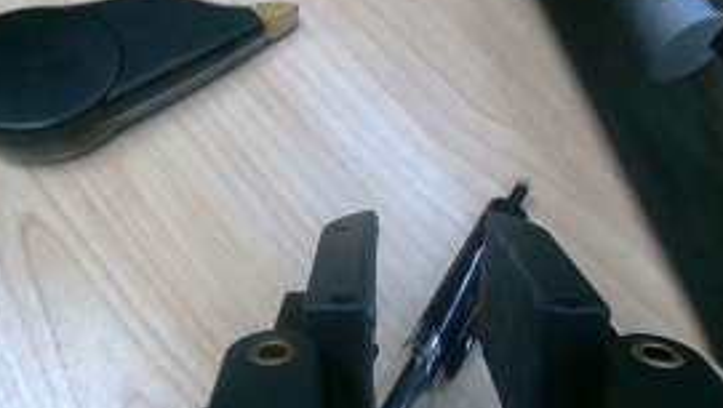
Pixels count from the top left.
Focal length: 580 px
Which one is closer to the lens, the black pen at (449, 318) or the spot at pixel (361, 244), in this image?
The spot at pixel (361, 244)
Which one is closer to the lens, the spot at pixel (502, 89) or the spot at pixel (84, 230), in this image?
The spot at pixel (84, 230)
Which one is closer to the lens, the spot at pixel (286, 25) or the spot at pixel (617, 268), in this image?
The spot at pixel (617, 268)
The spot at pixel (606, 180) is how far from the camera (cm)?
17.3cm
